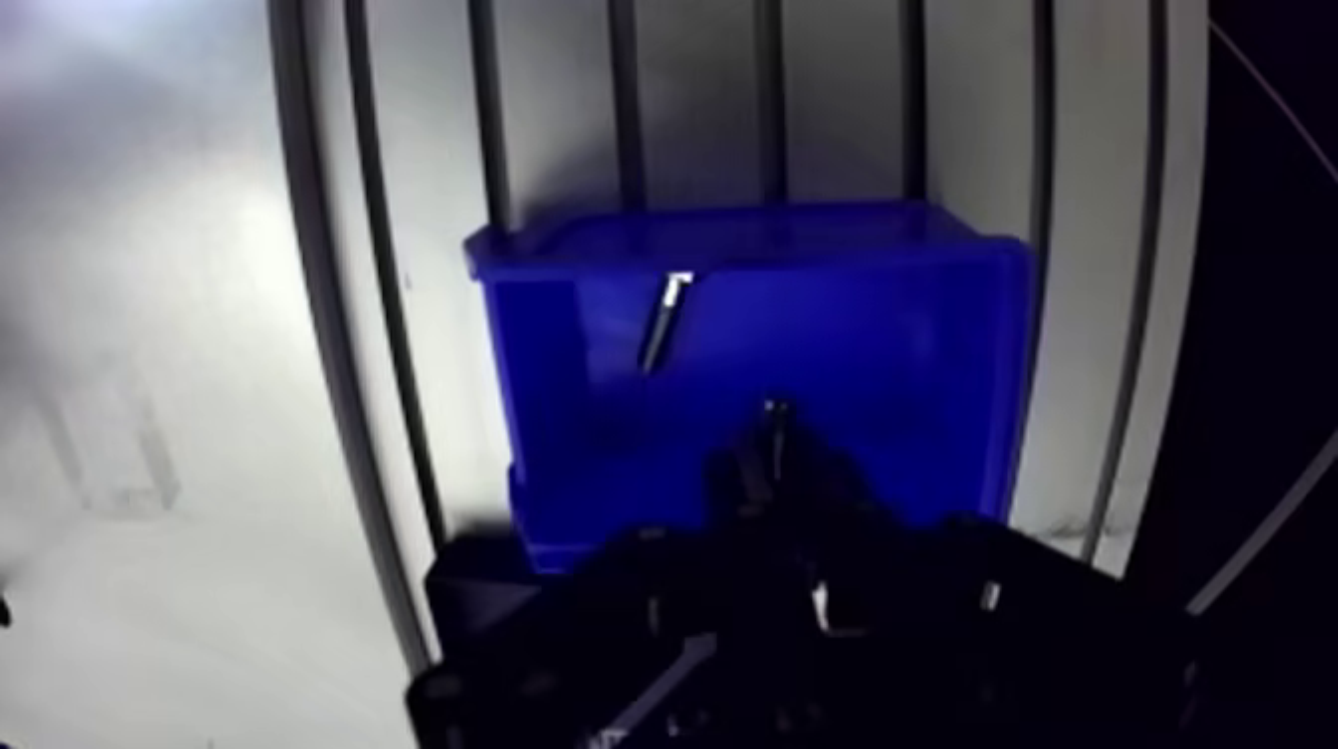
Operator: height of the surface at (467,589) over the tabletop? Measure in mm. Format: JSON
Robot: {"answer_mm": 16}
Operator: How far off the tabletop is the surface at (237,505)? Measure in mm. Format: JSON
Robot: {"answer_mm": 0}
